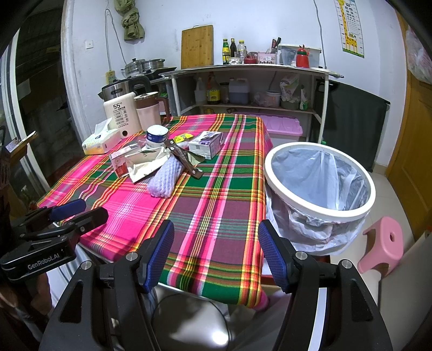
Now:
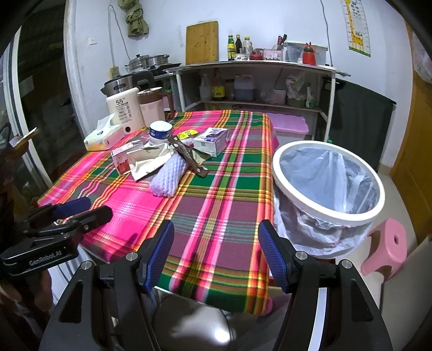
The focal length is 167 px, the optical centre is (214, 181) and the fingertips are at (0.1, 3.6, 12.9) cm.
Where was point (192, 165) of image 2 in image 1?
[187, 167]
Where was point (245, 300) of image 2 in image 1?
[239, 291]
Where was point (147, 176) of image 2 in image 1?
[145, 178]
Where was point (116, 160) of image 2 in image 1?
[114, 163]
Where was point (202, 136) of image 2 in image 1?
[197, 140]
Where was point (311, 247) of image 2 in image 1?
[304, 244]
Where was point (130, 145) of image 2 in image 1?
[128, 148]
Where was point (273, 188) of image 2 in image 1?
[265, 188]
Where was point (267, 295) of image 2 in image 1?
[260, 288]
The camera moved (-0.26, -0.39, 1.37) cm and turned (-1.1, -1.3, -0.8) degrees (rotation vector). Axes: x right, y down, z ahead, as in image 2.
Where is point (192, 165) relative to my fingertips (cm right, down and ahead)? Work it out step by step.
In image 1: (187, 167)
Lens distortion: small
Without the rotation = (187, 167) rotated by (1.1, 1.3, 0.8) degrees = (191, 163)
Disparity in y = 163 - 165 = -2 px, too small to triangulate
Estimated depth ≈ 27.9 cm
Right of the camera = (x - centre x) * depth / focal length = (192 - 214) * 27.9 / 167 = -3.7 cm
Down from the camera = (y - centre y) * depth / focal length = (165 - 181) * 27.9 / 167 = -2.7 cm
From the fingertips = (right, down, depth) - fingertips = (-3.7, -2.7, 27.9) - (0.1, 3.6, 12.9) = (-3.8, -6.3, 15.0) cm
Is that point where the fingertips would close? no
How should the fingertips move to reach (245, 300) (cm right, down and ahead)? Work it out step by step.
In image 1: (239, 291)
Lens distortion: too large to triangulate
Estimated depth ≈ 12.6 cm
Right of the camera ≈ 2.9 cm
Down from the camera ≈ 11.1 cm
From the fingertips = (right, down, depth) - fingertips = (2.9, 11.1, 12.6) - (0.1, 3.6, 12.9) = (2.8, 7.5, -0.3) cm
Is that point where the fingertips would close? no
